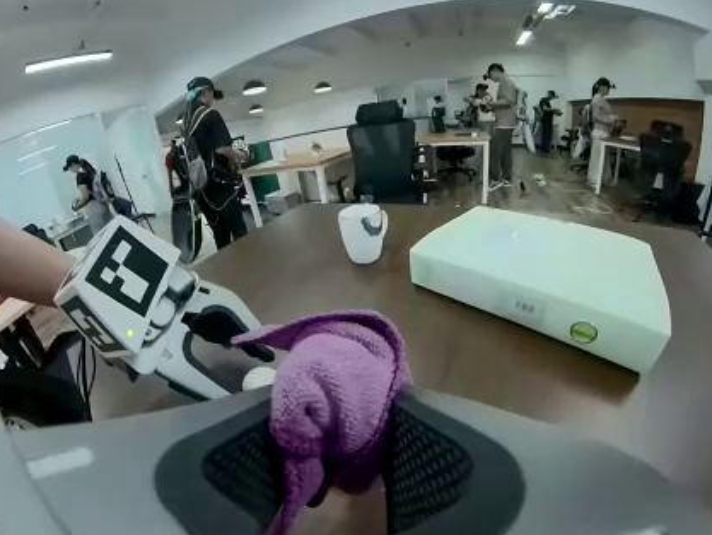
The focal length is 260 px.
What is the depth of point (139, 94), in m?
3.61
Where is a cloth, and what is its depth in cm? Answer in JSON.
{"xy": [335, 393], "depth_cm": 8.0}
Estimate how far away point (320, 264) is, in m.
0.51
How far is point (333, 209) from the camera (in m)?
0.82
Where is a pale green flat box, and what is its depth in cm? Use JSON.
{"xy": [543, 281], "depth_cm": 24.7}
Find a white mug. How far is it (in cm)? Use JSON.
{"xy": [361, 233], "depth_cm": 43.8}
